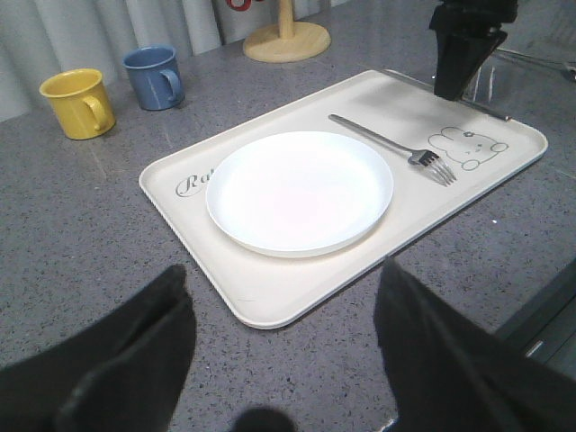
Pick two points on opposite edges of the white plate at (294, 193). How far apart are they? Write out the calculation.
Real span ≈ 18.0 cm
Opposite edges: (206, 194), (391, 194)
Span in pixels = 391 - 206 = 185 px
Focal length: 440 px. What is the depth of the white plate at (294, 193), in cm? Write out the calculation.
Distance from the camera = focal length · real span / span in pixels = 440 · 18.0 / 185 = 42.8 cm
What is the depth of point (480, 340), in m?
0.078
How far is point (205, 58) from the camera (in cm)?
75.8
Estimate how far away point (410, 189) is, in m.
0.441
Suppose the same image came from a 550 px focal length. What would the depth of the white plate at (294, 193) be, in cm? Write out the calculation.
Distance from the camera = focal length · real span / span in pixels = 550 · 18.0 / 185 = 53.5 cm
